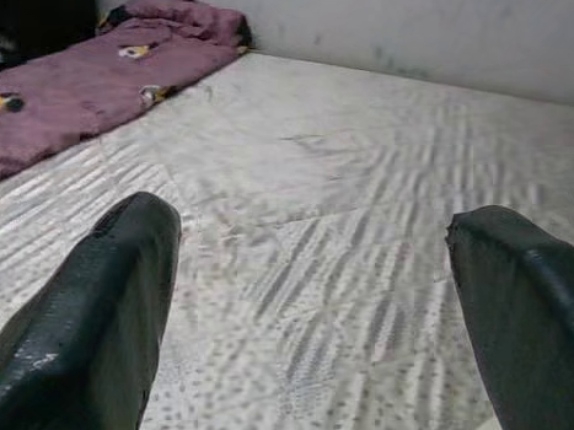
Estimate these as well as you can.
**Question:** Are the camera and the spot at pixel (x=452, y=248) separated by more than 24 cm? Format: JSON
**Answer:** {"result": false}

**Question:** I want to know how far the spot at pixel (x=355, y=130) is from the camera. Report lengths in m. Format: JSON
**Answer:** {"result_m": 1.068}

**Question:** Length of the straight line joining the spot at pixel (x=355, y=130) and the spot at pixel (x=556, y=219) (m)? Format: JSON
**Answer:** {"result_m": 0.425}

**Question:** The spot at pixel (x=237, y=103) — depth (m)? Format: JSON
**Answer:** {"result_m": 1.159}

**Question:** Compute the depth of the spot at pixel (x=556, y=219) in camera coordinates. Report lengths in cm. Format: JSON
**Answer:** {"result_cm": 82.7}

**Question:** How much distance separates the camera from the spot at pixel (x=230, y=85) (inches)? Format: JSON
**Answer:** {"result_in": 49.5}

